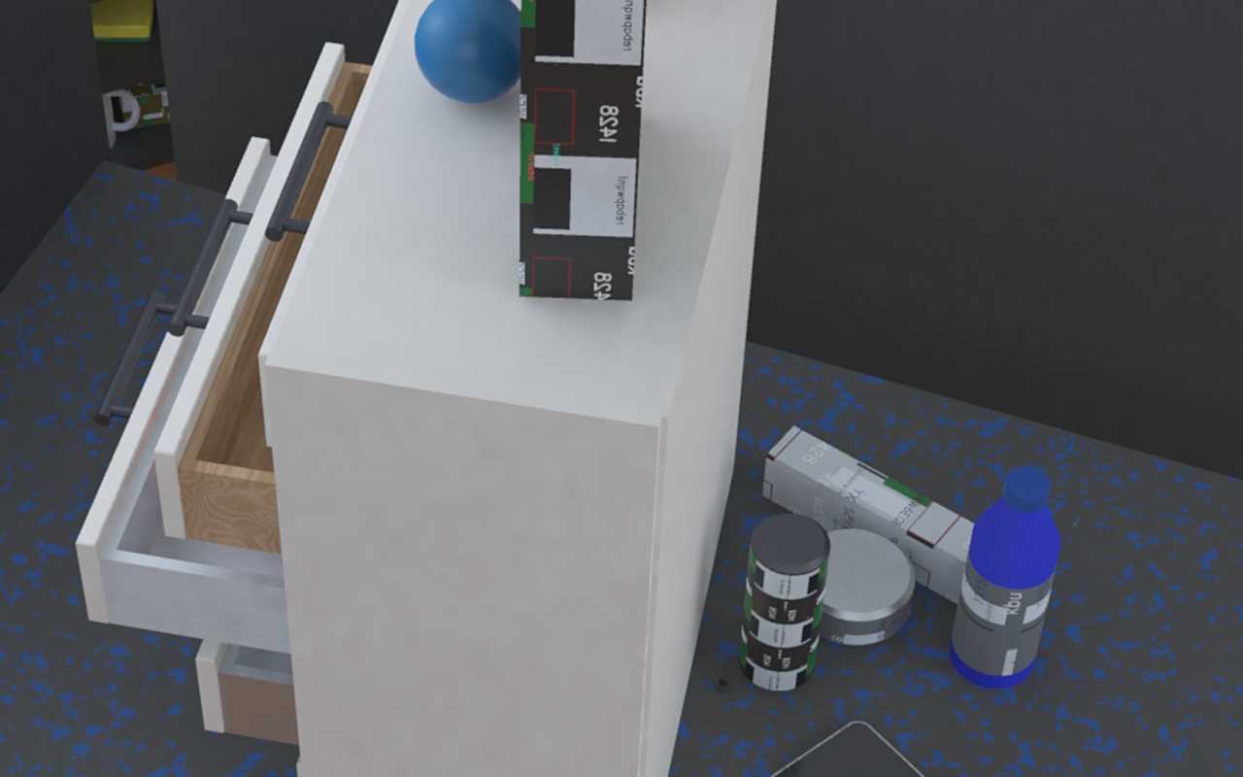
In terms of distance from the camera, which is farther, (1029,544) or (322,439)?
(1029,544)

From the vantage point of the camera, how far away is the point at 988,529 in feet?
5.845

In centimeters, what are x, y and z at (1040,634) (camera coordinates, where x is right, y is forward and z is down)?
(29.0, 185.9, 17.0)

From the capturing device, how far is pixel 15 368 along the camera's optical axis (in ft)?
6.730

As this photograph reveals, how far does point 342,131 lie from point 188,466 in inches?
12.88

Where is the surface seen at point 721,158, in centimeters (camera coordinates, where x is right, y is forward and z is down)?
(5.6, 152.4, -13.0)

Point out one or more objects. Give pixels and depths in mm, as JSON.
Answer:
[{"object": "box", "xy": [869, 507], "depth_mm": 1918}, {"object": "can", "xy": [865, 588], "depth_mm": 1882}]

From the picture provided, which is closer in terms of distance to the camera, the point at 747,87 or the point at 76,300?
the point at 747,87

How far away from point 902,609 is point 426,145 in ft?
1.816

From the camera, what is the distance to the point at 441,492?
56.93 inches

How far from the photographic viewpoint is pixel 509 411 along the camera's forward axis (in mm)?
1390

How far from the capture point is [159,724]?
182.5 centimetres

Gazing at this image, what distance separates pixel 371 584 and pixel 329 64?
39.6cm

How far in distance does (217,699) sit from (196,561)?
0.086 m

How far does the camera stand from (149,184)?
2.201 meters

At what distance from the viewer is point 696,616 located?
1.849 metres

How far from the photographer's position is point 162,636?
187.7 cm

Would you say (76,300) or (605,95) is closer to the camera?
(605,95)
